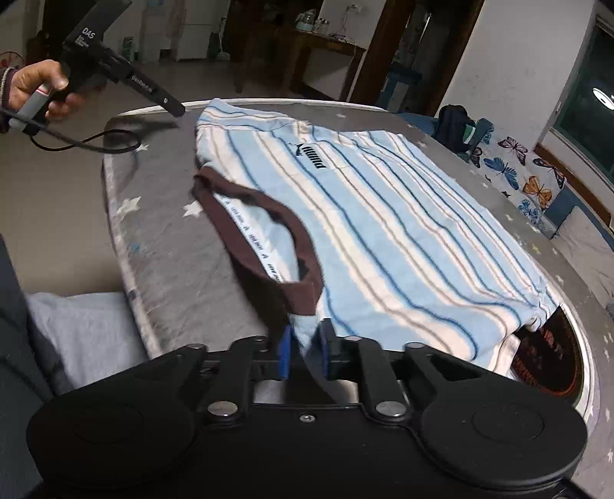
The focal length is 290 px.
1. Seen from the camera, which is farther off, point (x=470, y=374) or point (x=553, y=223)?
point (x=553, y=223)
2. what is distance of point (x=443, y=248) to the camera
Use centimeters. Just the number.
29.8
3. Please tell me the depth of point (x=418, y=93) as seen from the camera. Use centimeters. Just the number.
309.6
4. What margin of depth does point (x=504, y=121) have over point (x=348, y=160), in centimeters? Just the number.
111.6
